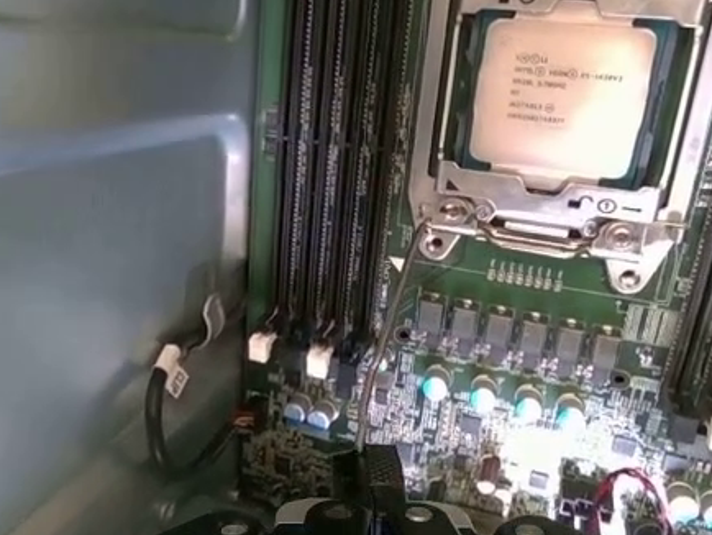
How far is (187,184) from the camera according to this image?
18.5 centimetres

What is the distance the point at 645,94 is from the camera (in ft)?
0.554

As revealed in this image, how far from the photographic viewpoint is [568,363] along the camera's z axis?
0.654 feet

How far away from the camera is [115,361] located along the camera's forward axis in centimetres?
16.6

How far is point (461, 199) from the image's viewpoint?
0.621 feet

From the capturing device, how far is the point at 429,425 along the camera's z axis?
0.220m

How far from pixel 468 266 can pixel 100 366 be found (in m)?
0.110

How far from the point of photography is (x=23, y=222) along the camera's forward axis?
0.126 m

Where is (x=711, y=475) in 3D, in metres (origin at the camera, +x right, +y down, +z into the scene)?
(0.106, 0.062, 0.199)

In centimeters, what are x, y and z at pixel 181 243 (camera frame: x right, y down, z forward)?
(-5.1, -0.7, 18.8)

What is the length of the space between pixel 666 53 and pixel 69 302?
15.7 centimetres

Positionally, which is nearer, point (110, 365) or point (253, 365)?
point (110, 365)

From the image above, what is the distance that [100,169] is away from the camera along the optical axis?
0.481 ft

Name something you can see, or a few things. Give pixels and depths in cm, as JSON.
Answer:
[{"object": "dark-silver cpu cover", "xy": [560, 187], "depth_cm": 18.1}, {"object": "green motherboard", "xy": [445, 296], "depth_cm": 20.5}]

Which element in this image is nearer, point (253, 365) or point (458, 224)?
point (458, 224)

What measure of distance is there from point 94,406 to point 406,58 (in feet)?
0.421

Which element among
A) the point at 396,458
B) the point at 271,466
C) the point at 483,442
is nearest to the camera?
the point at 396,458

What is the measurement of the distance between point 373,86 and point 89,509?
0.463 feet
